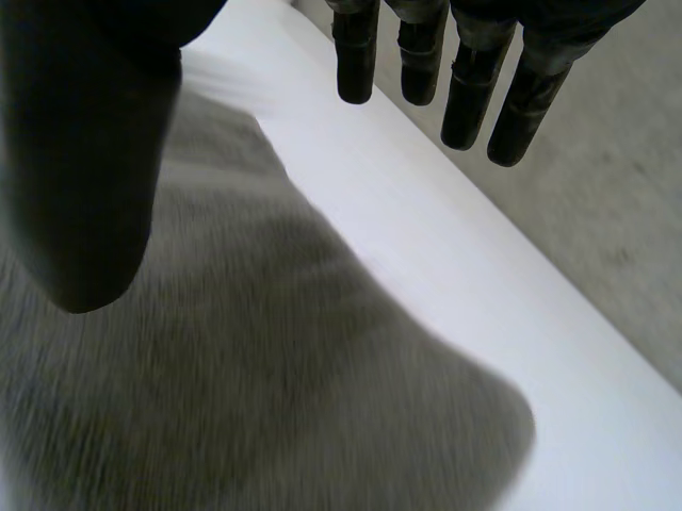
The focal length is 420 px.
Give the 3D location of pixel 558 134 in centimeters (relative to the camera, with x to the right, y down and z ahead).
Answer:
(32.1, -17.0, 60.4)

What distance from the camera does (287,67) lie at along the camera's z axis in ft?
2.047

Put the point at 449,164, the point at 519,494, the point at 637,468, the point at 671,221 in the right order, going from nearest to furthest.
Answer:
the point at 519,494 → the point at 637,468 → the point at 671,221 → the point at 449,164

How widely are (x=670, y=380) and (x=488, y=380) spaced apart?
0.363 metres

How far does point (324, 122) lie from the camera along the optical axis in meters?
0.557

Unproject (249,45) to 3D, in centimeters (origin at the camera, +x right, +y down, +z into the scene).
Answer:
(-12.8, -30.3, 61.0)

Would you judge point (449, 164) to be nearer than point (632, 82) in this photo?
No

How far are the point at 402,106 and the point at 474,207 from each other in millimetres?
248

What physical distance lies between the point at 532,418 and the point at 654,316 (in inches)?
12.69

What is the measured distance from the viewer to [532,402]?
1.255ft

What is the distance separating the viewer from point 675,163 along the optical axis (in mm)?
525

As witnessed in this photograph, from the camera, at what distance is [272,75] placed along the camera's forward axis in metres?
0.579

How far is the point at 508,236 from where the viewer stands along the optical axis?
612mm

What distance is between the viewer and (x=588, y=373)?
1.532 feet

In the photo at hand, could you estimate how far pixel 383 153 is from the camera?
0.584m

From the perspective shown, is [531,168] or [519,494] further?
[531,168]

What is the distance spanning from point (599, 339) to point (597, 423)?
16.1cm

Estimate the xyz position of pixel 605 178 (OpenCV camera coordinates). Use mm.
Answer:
(370, -102, 574)

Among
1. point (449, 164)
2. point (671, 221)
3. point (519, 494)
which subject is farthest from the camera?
point (449, 164)

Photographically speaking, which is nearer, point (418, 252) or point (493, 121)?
point (418, 252)

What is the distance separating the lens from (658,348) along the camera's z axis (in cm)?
56.0

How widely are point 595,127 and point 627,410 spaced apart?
36.8 centimetres

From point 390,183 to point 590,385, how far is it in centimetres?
32.1
